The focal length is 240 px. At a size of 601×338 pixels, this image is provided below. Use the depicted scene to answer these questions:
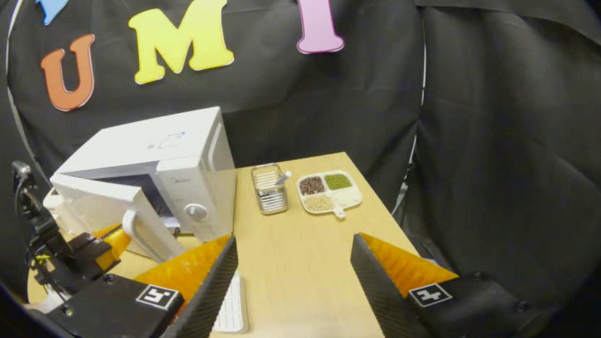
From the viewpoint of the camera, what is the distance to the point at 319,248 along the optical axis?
1.462 feet

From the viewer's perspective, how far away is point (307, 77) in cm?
71.0

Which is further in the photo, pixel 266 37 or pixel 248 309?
pixel 266 37

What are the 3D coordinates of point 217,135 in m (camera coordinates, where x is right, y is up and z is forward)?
(-0.190, 0.084, 0.496)

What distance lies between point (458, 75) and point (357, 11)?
432mm

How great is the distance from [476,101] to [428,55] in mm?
283

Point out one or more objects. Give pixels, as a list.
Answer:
- metal mesh holder (269,189)

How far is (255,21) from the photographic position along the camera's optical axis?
0.58 metres

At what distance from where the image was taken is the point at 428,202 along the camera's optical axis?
0.93m

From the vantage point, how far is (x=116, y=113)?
589mm

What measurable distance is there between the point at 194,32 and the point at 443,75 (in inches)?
34.90

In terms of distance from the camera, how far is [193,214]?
374 mm

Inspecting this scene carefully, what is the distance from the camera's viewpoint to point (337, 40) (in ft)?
2.12

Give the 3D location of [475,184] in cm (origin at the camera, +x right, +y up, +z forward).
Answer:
(63.3, -8.0, 65.2)

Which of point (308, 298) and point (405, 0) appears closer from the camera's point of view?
point (308, 298)

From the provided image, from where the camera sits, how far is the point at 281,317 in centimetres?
31.0

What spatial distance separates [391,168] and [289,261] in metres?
0.74

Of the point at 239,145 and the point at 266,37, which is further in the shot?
the point at 239,145
